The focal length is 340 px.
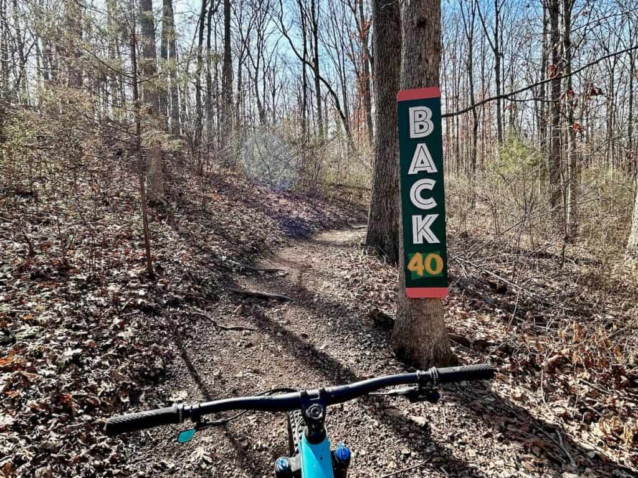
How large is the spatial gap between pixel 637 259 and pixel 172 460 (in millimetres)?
7575

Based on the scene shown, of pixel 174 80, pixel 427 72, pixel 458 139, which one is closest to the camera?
pixel 427 72

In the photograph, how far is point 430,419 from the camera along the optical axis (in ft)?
10.5

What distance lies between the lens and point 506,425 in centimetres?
314

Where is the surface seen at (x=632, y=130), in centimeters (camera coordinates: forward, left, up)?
(685, -625, 216)

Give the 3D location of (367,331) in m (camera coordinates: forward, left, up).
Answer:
(4.52, -0.63, -1.21)

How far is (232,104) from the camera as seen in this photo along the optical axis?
13312mm

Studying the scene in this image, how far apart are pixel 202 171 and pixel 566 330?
10.6m

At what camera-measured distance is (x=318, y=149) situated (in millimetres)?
14945

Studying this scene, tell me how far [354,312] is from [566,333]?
2.77 meters

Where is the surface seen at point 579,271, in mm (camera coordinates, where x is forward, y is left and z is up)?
(6719, -5093, -627)

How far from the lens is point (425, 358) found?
3736 mm

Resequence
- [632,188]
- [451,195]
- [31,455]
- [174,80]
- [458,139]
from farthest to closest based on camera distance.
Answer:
[458,139] → [451,195] → [632,188] → [174,80] → [31,455]

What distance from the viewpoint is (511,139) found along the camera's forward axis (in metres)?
9.43

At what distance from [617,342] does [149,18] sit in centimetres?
811

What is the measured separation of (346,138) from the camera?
1630 cm

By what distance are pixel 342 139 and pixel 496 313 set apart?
1235 centimetres

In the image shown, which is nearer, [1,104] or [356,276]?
[356,276]

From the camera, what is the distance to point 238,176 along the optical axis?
42.3 ft

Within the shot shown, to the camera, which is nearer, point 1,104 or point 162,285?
point 162,285

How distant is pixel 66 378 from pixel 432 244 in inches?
144

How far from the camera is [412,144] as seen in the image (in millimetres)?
3219

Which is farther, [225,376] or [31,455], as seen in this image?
[225,376]
